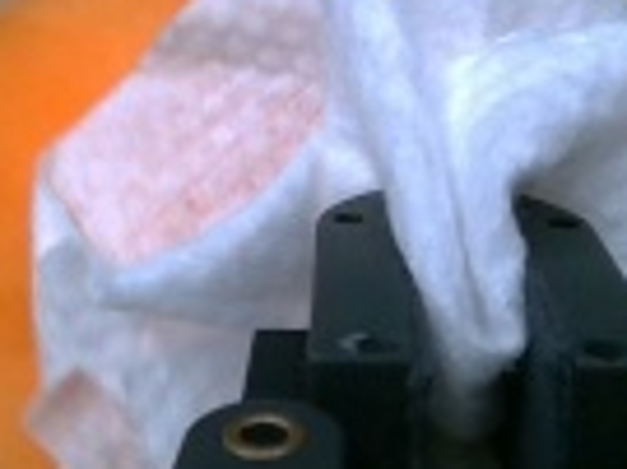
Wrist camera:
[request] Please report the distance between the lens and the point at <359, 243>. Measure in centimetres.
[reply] 8.9 centimetres.
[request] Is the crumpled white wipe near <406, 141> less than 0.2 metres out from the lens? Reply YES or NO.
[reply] YES.
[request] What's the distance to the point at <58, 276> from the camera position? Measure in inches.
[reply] 4.0 inches.
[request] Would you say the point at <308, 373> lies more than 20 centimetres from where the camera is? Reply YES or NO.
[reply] NO.
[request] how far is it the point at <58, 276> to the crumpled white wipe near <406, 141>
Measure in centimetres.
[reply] 3.7 centimetres.
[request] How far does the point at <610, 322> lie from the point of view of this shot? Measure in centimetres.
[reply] 7.7 centimetres.
